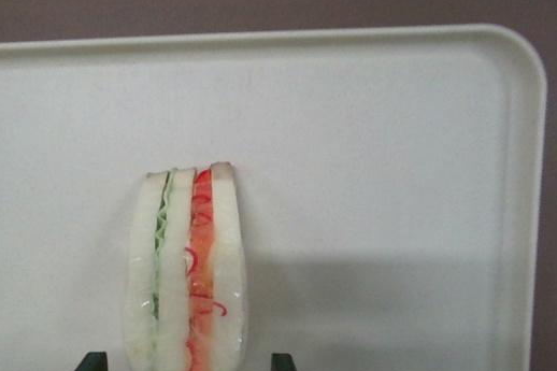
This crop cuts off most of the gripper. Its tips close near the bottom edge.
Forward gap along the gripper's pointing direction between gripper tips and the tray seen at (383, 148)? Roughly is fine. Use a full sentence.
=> The gripper's remaining advance to be level with the tray seen at (383, 148) is 3 inches.
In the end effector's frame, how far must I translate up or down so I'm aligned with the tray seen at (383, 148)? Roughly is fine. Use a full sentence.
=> The up/down offset of the tray seen at (383, 148) from the tool axis, in the gripper's own frame, is 3 inches up.
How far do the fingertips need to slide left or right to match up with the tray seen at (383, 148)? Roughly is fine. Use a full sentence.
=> Relative to the jaws, the side-to-side position of the tray seen at (383, 148) is 4 inches to the right.
